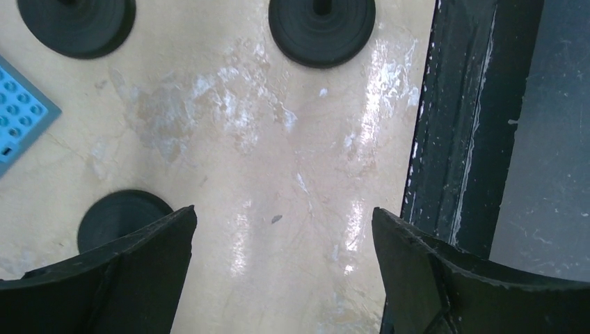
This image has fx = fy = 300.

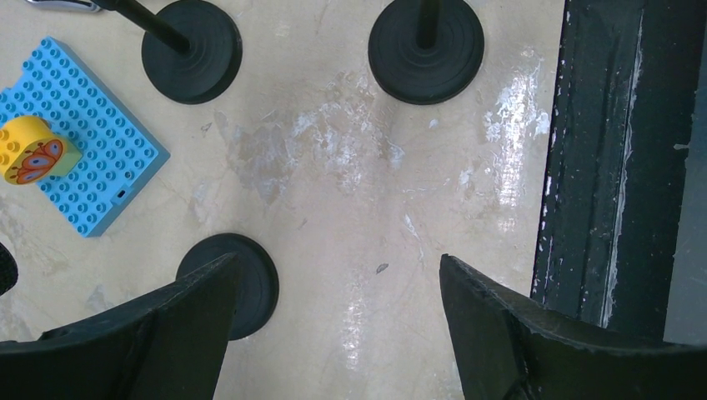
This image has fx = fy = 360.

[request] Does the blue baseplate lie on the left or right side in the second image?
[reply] left
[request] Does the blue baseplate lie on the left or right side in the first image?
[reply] left
